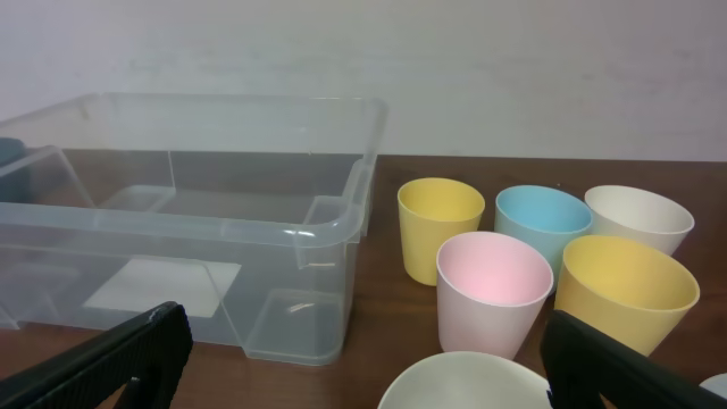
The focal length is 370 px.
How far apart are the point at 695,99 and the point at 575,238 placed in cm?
45.7

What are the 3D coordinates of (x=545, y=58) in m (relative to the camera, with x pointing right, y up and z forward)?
(0.268, 0.209, 0.528)

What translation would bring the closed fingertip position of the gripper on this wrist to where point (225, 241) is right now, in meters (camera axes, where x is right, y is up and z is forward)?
(-0.076, 0.013, 0.114)

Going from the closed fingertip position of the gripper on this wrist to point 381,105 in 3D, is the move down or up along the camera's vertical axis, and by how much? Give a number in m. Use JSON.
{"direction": "up", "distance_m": 0.146}

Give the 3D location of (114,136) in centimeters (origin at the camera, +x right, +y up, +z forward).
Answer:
(-31.4, 8.4, 46.7)

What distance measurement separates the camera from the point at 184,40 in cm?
54.5

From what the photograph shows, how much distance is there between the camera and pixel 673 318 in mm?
212

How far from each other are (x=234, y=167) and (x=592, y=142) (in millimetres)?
546

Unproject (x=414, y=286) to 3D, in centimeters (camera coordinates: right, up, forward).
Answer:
(5.1, -7.9, 34.9)

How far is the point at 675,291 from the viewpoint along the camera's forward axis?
9.44 inches

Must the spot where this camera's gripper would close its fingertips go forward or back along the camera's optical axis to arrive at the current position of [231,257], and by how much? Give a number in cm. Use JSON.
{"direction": "forward", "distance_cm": 12.4}

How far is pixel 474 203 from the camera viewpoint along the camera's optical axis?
0.337 meters

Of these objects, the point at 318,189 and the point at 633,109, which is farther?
the point at 633,109

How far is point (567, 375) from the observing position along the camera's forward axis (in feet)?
0.273

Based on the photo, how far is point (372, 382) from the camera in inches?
10.46

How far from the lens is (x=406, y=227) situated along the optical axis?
328 millimetres

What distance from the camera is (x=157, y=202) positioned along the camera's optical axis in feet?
1.612

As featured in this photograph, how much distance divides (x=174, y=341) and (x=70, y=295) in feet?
0.842

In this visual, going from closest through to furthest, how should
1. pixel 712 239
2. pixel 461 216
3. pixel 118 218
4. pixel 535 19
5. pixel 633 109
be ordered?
pixel 118 218, pixel 461 216, pixel 712 239, pixel 535 19, pixel 633 109

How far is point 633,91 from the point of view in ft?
1.772

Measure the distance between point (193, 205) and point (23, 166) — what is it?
173mm

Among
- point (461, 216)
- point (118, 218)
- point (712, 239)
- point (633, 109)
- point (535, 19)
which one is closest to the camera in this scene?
point (118, 218)

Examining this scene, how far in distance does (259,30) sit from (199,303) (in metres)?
0.423

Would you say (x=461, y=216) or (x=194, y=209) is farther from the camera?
(x=194, y=209)

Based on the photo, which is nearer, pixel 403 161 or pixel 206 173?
pixel 206 173

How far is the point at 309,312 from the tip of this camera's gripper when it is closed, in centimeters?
15.5

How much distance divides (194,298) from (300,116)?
259 millimetres
